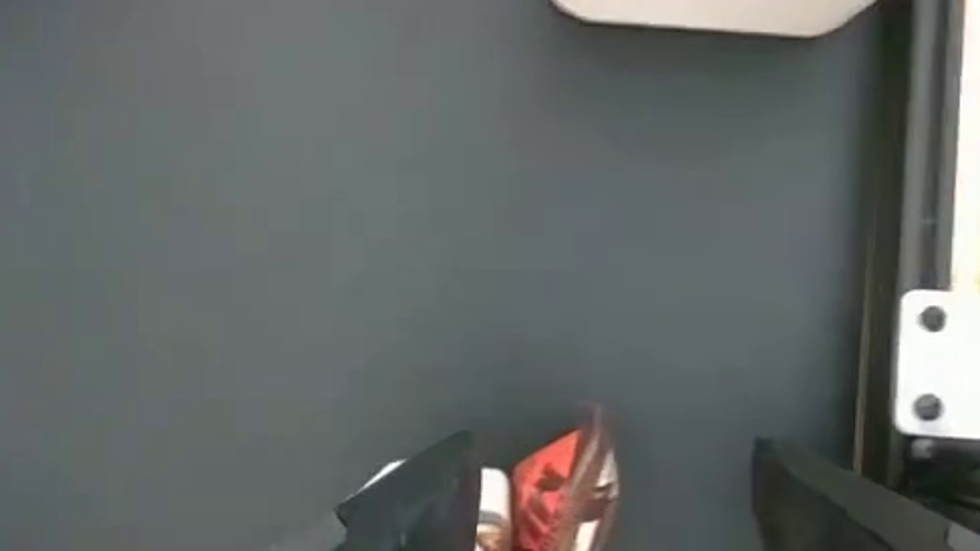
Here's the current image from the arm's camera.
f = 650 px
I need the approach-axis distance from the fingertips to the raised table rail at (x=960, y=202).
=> Estimated 144 mm.
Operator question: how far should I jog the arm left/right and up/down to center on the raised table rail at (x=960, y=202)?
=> 136 mm right and 22 mm up, then it's aligned.
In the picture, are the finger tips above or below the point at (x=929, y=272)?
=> In the picture, the finger tips are below the point at (x=929, y=272).
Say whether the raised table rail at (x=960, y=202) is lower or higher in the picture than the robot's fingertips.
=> The raised table rail at (x=960, y=202) is higher in the picture.
